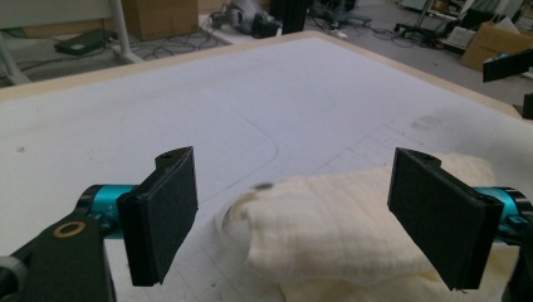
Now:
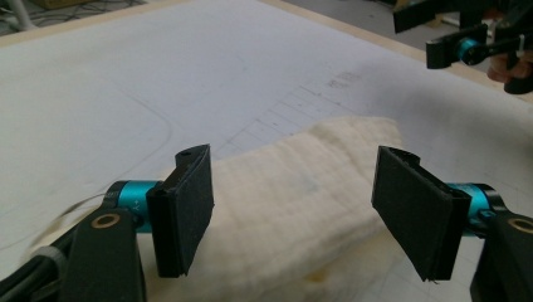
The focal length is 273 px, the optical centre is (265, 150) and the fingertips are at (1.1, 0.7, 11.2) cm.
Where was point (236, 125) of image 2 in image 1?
[331, 151]
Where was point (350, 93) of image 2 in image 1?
[432, 136]
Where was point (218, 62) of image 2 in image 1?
[310, 96]
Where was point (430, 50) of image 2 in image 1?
[527, 101]
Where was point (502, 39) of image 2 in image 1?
out of view
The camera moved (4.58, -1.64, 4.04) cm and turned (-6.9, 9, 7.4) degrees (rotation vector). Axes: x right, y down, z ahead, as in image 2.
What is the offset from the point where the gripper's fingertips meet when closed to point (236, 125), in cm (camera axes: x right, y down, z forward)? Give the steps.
In image 1: (331, 151)
Lens distortion: small
Corrected for the turn = (331, 151) rotated by (6.9, -9, -7.4) degrees = (285, 113)
Disparity in x = 285 - 236 = 49 px
Pixels from centre = 285 - 265 = 20 px
Depth = (focal length * move right - pixels from centre * move ahead) / disparity = (273 * 4.58 - 20 * 4.04) / 49 = (1250.34 - 80.8) / 49 = 1169.54 / 49 = 23.9 cm
Right of the camera = (x - centre x) * depth / focal length = (236 - 265) * 23.9 / 273 = -2.5 cm
Down from the camera = (y - centre y) * depth / focal length = (125 - 150) * 23.9 / 273 = -2.2 cm
From the fingertips = (right, down, depth) - fingertips = (-2.5, -2.2, 23.9) - (1.1, 0.7, 11.2) = (-3.6, -2.9, 12.7) cm
Is that point where the fingertips would close? no
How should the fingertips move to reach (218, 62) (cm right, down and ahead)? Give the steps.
In image 1: (310, 96)
Lens distortion: small
Corrected for the turn = (310, 96) rotated by (6.9, -9, -7.4) degrees = (258, 59)
Disparity in x = 258 - 218 = 40 px
Pixels from centre = 258 - 265 = -7 px
Depth = (focal length * move right - pixels from centre * move ahead) / disparity = (273 * 4.58 - (-7) * 4.04) / 40 = (1250.34 - (-28.28)) / 40 = 1278.62 / 40 = 32.0 cm
Right of the camera = (x - centre x) * depth / focal length = (218 - 265) * 32.0 / 273 = -5.5 cm
Down from the camera = (y - centre y) * depth / focal length = (62 - 150) * 32.0 / 273 = -10.3 cm
From the fingertips = (right, down, depth) - fingertips = (-5.5, -10.3, 32.0) - (1.1, 0.7, 11.2) = (-6.6, -11.0, 20.8) cm
Is that point where the fingertips would close? no
